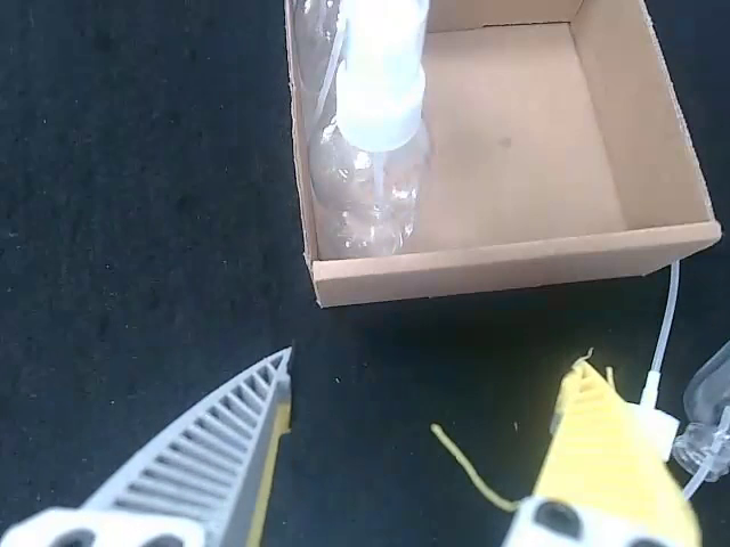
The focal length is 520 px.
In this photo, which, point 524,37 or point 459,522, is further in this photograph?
point 524,37

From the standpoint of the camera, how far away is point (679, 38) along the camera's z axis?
0.284 m

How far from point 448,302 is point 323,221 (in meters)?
0.069

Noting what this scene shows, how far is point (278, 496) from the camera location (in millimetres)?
216

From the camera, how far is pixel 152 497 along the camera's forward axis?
0.267 feet

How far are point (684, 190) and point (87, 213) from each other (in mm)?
262

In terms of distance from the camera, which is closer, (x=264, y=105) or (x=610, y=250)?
(x=610, y=250)

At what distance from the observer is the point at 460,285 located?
220 millimetres

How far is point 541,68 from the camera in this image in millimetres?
274

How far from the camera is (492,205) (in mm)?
252

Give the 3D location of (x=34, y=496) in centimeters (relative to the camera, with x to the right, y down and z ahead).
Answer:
(-13.1, 9.5, 21.4)

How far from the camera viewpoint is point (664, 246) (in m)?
0.194

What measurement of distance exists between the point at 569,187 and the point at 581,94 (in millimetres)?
54

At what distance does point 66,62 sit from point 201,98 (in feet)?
0.247

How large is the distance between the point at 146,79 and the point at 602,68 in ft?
0.750

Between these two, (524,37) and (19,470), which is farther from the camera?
(524,37)

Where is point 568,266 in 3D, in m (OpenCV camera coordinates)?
(0.087, 0.000, 0.208)

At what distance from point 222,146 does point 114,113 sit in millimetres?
56

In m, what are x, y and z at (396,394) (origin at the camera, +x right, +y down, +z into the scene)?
(0.020, 0.056, 0.227)

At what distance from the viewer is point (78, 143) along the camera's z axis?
253mm

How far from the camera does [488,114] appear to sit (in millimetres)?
266
